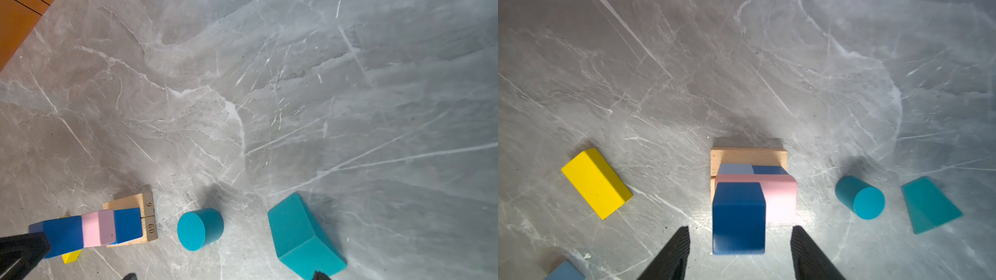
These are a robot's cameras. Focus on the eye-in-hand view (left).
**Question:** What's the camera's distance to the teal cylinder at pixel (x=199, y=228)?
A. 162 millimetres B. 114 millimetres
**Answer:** A.

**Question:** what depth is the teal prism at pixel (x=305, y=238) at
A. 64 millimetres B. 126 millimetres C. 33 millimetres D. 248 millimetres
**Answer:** B.

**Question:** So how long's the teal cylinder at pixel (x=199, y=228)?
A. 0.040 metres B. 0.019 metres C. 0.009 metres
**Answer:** A.

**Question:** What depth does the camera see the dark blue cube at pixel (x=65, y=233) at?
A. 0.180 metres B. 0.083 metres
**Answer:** A.

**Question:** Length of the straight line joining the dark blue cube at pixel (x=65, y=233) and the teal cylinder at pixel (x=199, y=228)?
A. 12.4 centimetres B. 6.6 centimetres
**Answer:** A.

